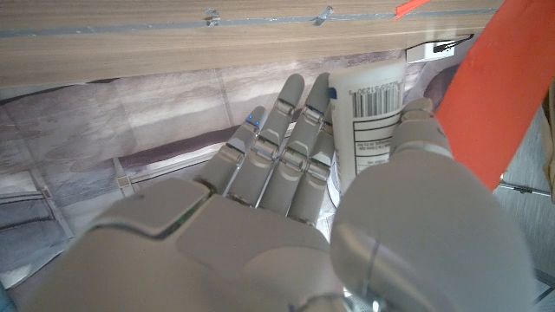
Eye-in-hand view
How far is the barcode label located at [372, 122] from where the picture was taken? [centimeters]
I'd estimate 9.7 centimeters.
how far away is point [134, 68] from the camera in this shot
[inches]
15.9 inches from the camera.
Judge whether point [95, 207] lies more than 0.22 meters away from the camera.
Yep
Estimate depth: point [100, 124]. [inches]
It's roughly 18.3 inches from the lens.
